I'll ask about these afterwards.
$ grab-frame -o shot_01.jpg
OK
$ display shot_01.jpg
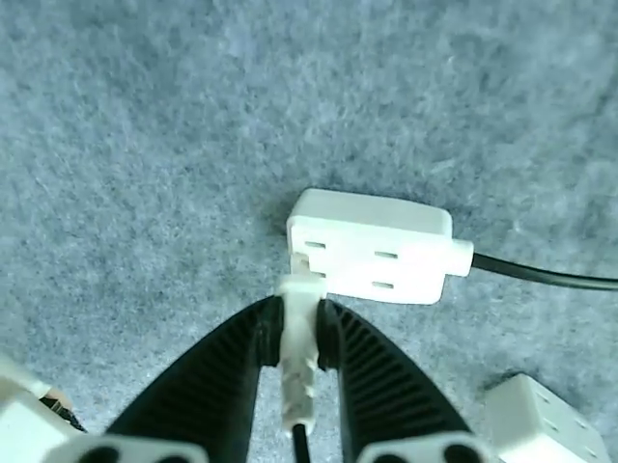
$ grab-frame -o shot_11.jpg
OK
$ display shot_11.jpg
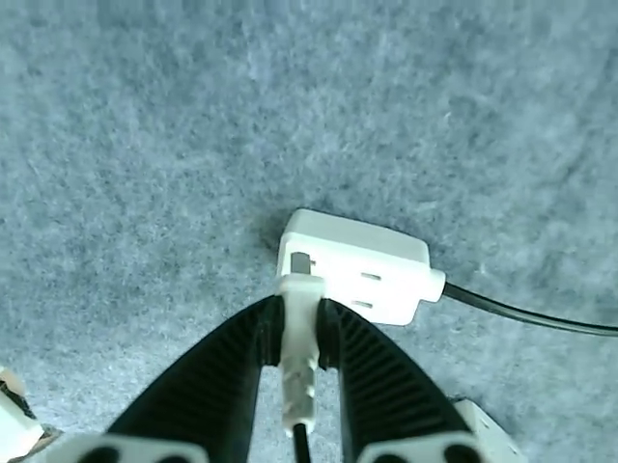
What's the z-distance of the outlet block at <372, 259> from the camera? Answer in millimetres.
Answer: Approx. 138 mm
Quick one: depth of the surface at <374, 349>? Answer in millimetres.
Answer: Approx. 106 mm
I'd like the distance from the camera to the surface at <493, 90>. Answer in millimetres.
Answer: Approx. 132 mm
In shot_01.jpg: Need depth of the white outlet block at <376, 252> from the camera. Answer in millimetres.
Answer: Approx. 131 mm
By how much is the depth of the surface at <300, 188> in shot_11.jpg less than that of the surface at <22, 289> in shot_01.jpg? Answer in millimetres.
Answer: 30 mm
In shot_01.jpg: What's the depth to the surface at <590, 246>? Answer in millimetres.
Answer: Approx. 143 mm
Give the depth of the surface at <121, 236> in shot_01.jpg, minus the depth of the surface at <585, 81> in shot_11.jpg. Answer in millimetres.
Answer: 35 mm
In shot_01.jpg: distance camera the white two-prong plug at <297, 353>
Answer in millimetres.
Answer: Approx. 119 mm
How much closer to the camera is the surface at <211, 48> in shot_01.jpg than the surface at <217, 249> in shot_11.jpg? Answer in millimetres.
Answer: 36 mm
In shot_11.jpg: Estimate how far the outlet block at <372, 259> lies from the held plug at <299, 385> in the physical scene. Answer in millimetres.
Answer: Approx. 45 mm
